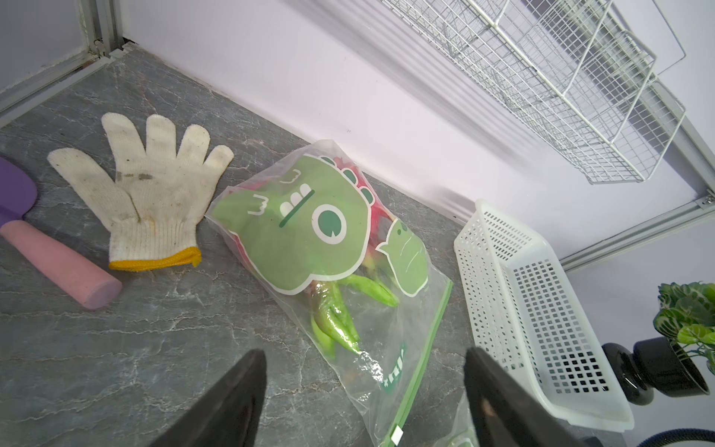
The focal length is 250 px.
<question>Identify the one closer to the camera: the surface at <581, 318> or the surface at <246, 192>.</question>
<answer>The surface at <246, 192></answer>
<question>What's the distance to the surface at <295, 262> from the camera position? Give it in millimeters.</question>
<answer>258 millimeters</answer>
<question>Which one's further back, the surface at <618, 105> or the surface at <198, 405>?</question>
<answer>The surface at <618, 105></answer>
